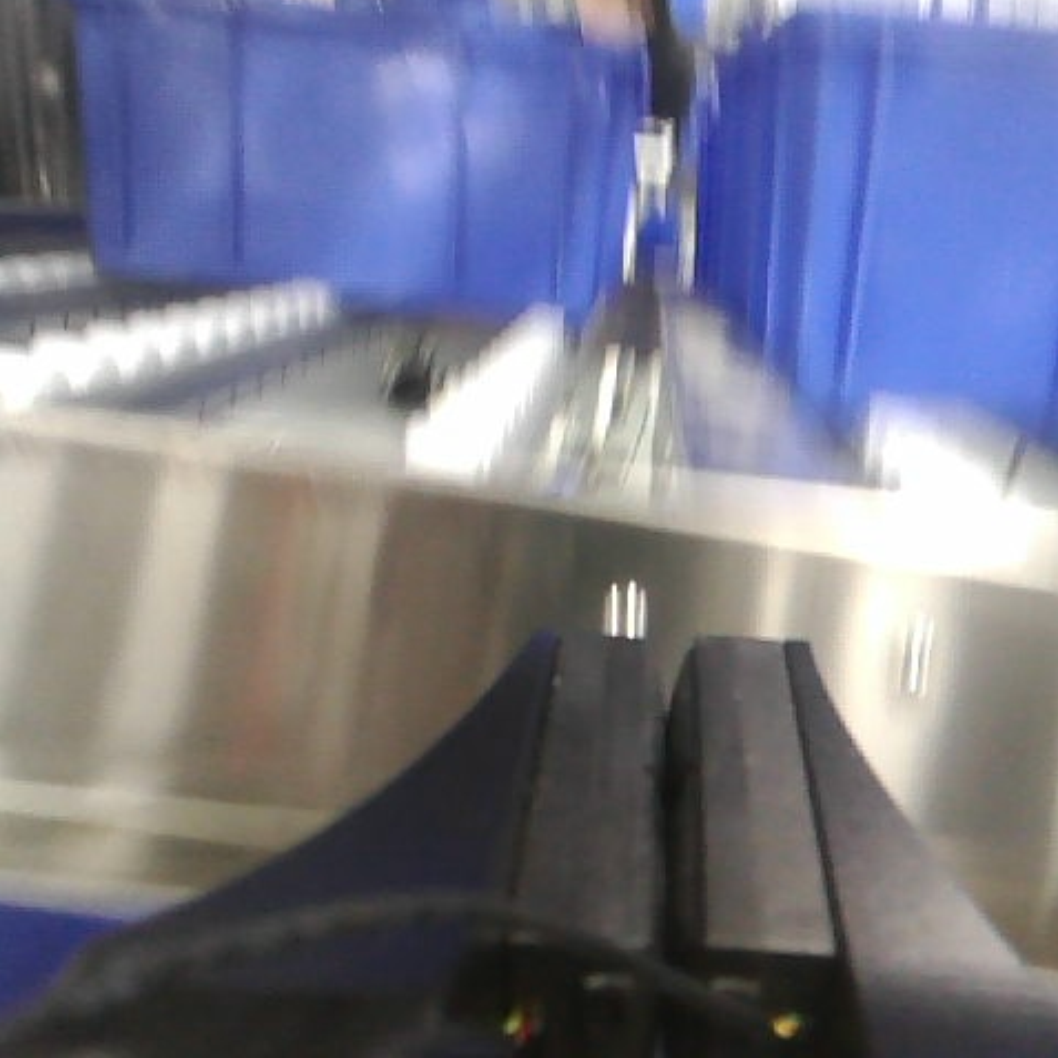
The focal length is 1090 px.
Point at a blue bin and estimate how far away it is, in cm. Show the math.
Position in the image: (409, 154)
Opposite edges: (87, 132), (632, 167)
Apparent size = √((632 - 87)² + (167 - 132)²) = 546 px
Real size ≈ 33.4 cm
Depth = focal length × real size / apparent size = 1090 × 33.4 / 546 = 66.7 cm
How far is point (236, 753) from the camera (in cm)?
22.3
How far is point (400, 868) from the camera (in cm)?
7.0
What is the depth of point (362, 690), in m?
0.22
